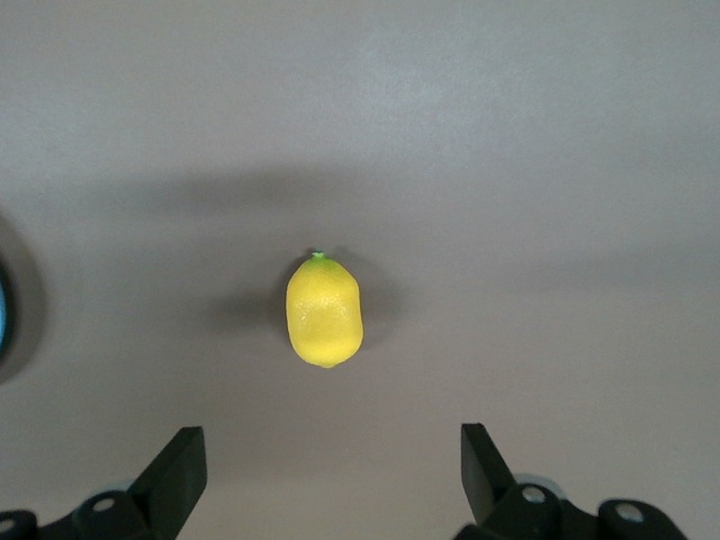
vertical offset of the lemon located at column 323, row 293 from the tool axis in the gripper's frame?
up 0.026 m
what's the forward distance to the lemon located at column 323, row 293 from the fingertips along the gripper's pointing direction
0.159 m
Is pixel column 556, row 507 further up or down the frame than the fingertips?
down
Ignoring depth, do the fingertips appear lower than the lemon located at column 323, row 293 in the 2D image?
yes
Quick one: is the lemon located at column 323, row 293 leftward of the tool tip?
yes
